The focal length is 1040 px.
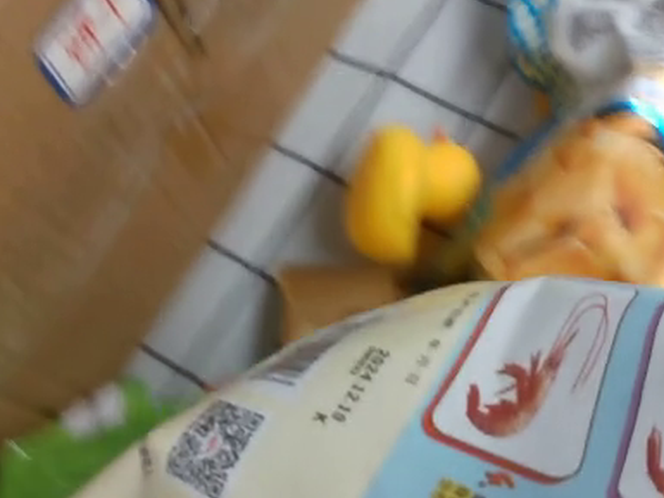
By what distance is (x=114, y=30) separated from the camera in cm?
29.4

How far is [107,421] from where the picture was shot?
0.369 m

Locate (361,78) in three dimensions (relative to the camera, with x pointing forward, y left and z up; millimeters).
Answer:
(441, -12, 72)

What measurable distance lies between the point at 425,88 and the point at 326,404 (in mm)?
239

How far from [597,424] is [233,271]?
243 millimetres

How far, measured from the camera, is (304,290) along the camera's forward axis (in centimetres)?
39.1

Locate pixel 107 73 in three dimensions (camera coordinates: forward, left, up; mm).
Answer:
(300, 64, 50)

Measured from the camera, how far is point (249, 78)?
1.265ft

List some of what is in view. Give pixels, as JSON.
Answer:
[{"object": "shrimp snack bag", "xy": [494, 493]}]

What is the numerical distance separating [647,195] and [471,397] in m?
0.163

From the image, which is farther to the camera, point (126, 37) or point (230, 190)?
point (230, 190)

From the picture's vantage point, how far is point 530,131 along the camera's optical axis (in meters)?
0.414

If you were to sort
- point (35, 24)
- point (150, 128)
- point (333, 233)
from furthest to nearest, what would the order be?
1. point (333, 233)
2. point (150, 128)
3. point (35, 24)

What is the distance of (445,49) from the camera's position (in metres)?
0.438

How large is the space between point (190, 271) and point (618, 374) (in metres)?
0.249

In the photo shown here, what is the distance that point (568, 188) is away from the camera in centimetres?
34.6

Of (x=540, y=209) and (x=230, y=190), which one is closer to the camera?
(x=540, y=209)

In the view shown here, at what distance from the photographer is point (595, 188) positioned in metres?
0.345
